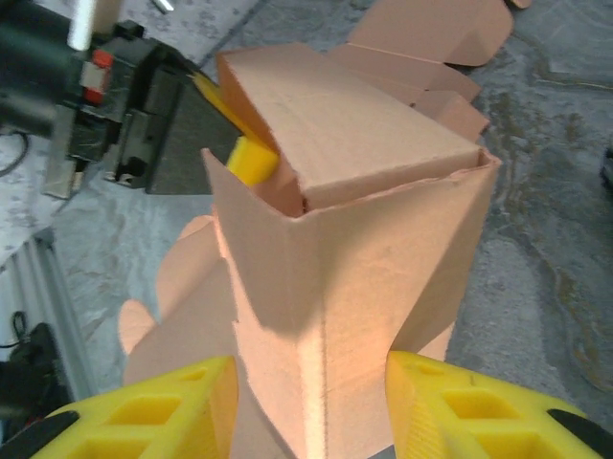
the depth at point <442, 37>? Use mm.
It's about 410 mm away.
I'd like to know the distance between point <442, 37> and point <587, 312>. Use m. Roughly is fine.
Roughly 0.31 m.
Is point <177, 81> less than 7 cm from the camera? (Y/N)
N.
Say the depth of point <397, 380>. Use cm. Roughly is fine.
Depth: 8 cm.
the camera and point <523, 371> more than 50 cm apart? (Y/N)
N.
